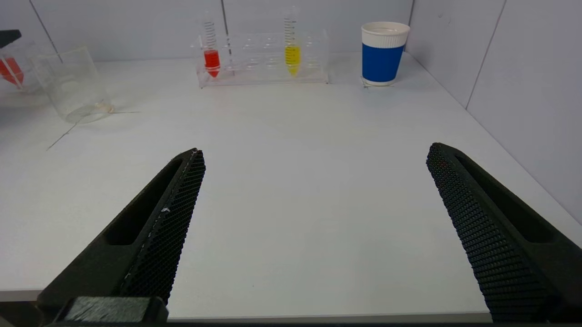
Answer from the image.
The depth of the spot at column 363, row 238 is 10.4 inches.
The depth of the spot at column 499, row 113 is 14.7 inches.
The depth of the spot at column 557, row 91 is 11.4 inches.
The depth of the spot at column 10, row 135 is 16.9 inches.
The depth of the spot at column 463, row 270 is 9.3 inches.
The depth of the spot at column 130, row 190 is 12.9 inches.
